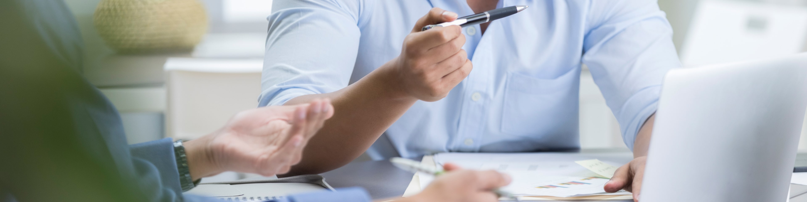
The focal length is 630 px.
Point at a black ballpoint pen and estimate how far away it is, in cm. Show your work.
Position in the image: (481, 17)
Endpoints: (420, 30), (527, 6)
Size in pixels = √((527 - 420)² + (30 - 6)²) = 110 px
True size ≈ 14.5 cm
Depth = focal length · true size / size in pixels = 630 · 14.5 / 110 = 83.0 cm
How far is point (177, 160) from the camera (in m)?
0.625
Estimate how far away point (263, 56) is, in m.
0.898
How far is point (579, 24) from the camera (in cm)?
124.0
